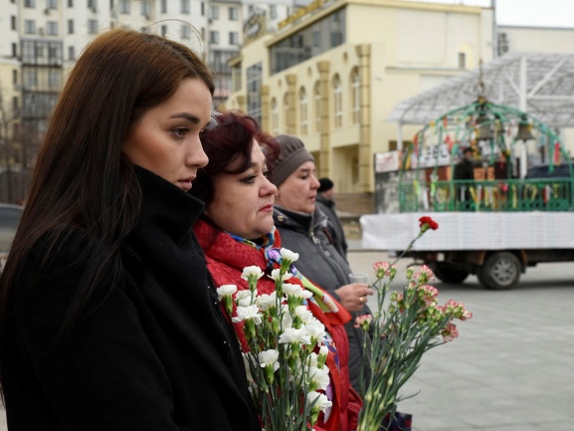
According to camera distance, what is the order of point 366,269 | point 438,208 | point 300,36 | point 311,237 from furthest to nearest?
point 300,36, point 366,269, point 438,208, point 311,237

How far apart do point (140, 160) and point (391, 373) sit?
972mm

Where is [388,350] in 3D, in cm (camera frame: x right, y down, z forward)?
(27, 37, 241)

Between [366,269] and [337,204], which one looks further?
[337,204]

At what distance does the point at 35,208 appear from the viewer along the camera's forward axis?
5.50 ft

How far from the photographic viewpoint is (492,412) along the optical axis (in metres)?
6.35

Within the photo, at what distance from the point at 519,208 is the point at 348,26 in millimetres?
28462

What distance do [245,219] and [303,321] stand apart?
0.77 metres

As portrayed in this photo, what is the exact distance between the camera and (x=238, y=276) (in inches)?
95.3

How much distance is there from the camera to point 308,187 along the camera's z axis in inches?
165

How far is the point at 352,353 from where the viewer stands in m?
3.77

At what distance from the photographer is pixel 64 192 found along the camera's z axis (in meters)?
1.65

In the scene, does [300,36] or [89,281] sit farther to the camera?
[300,36]

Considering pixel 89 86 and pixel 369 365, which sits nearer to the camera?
pixel 89 86

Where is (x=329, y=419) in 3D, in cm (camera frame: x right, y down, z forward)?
(12, 57, 251)

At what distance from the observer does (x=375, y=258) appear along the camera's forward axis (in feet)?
80.8

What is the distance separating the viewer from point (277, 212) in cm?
398

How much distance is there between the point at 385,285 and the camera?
259 cm

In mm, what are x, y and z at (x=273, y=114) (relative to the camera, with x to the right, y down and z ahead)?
(-829, -5983, 53031)

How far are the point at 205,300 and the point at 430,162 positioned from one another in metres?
18.7

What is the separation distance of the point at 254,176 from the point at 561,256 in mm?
13913

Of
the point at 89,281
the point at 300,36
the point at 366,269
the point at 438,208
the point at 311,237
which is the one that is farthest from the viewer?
the point at 300,36

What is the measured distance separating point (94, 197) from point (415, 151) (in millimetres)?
17666
